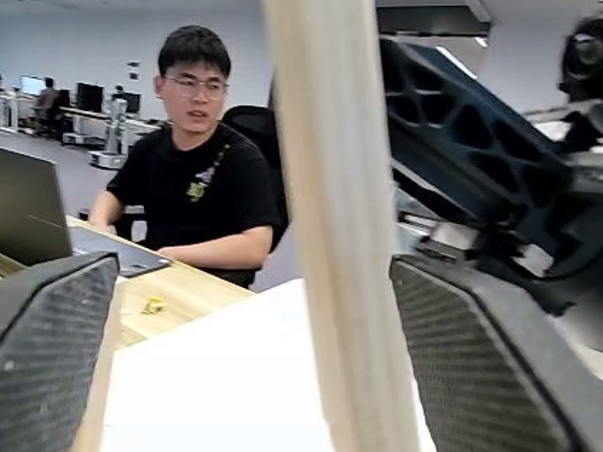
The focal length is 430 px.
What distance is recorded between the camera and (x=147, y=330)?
0.670 metres

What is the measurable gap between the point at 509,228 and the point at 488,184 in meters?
0.018

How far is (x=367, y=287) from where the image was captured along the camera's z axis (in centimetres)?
11.1

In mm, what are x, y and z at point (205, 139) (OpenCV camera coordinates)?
(-263, -238, 1180)

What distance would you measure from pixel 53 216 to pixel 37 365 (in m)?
0.704

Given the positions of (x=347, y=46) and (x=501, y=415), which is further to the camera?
(x=347, y=46)

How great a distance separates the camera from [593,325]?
0.563 ft

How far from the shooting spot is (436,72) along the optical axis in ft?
0.426

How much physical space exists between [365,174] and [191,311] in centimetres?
71.5

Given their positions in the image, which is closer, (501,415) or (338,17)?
(501,415)

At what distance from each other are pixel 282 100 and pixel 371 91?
0.066 feet

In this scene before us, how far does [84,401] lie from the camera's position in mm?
79

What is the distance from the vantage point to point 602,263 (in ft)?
0.512

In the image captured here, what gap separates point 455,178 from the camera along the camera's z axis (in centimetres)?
13.8

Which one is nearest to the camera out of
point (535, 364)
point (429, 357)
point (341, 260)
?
point (535, 364)

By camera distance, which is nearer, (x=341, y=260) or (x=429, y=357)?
(x=429, y=357)

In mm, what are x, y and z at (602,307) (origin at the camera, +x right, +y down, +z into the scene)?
(108, 30, 166)

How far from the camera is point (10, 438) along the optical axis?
0.055 metres

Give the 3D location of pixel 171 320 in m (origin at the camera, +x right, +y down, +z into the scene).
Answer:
(-0.225, 0.162, 0.718)

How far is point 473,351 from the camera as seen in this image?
0.066m

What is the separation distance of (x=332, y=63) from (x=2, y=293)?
0.259 feet

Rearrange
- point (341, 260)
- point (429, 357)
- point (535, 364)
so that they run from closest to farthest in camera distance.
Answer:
point (535, 364) → point (429, 357) → point (341, 260)

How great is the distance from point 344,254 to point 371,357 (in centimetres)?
2.9
